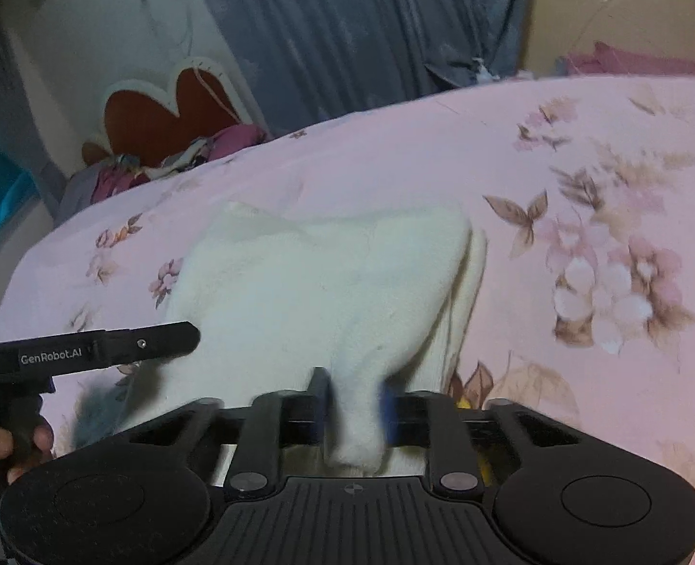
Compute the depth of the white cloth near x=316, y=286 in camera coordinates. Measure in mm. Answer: Approximately 194 mm.
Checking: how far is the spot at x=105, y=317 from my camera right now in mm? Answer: Approximately 352 mm.
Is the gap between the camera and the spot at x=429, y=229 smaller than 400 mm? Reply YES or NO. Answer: YES.
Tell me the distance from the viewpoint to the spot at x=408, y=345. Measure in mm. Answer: Approximately 147 mm.
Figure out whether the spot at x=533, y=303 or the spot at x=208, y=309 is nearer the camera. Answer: The spot at x=533, y=303.
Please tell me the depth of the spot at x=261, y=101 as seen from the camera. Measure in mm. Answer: Approximately 1455 mm.
